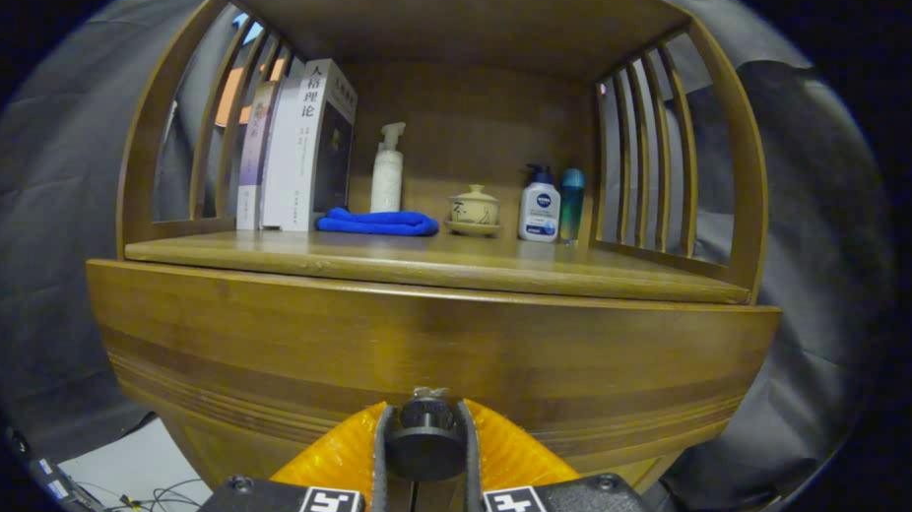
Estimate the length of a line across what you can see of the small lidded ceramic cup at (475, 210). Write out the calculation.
Real size ≈ 7.8 cm
Edges: (450, 209), (499, 212)
Size in the image = sqrt((499 - 450)^2 + (212 - 209)^2) = 49 px
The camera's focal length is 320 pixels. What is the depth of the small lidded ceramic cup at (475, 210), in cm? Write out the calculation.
Distance from the camera = focal length * real size / size in the image = 320 * 7.8 / 49 = 50.9 cm
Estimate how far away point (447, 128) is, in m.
0.505
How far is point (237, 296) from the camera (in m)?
0.137
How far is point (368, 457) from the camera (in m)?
0.094
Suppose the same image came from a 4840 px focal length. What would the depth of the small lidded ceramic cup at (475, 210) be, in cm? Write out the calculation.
Distance from the camera = focal length * real size / size in the image = 4840 * 7.8 / 49 = 770.4 cm
